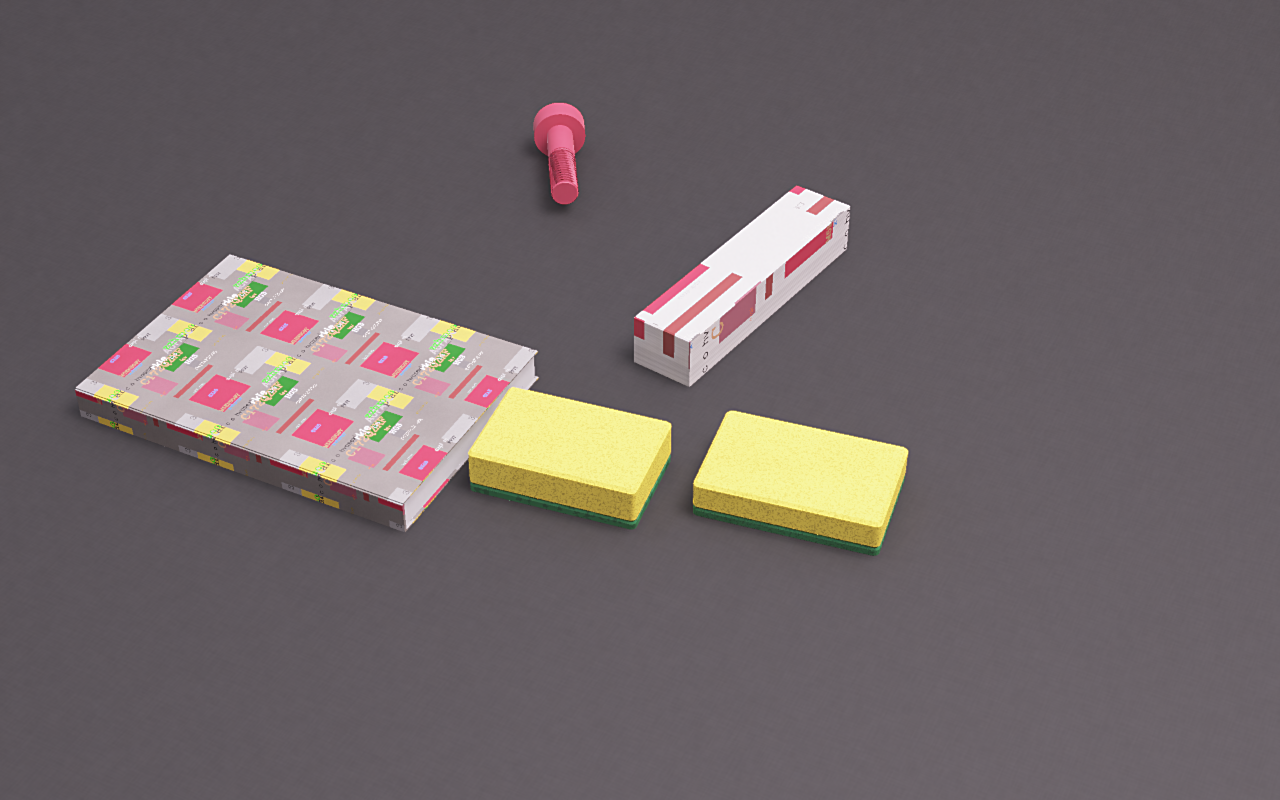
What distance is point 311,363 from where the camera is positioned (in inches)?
48.40

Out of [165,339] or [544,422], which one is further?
[165,339]

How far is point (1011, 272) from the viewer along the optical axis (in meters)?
1.349

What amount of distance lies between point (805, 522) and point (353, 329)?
330 millimetres

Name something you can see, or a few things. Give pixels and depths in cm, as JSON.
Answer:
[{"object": "box", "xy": [740, 285], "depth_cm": 127.1}, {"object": "bolt", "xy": [560, 147], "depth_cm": 141.8}]

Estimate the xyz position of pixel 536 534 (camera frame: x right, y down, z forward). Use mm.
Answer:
(-61, 79, 1141)

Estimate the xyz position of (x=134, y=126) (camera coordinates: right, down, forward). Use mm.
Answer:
(-387, -209, 1493)

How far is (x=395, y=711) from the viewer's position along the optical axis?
1.034 metres

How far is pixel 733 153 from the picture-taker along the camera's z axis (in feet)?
4.813

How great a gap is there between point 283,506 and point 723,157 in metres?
0.477

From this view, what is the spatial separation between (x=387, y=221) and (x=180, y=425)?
273 millimetres

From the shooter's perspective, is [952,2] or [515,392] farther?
[952,2]

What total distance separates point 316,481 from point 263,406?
0.074m

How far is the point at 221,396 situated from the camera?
1203 millimetres

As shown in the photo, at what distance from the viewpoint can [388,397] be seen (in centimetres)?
120.3

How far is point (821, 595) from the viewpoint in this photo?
3.618 ft

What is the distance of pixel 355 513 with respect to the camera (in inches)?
45.37

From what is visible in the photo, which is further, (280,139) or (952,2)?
(952,2)
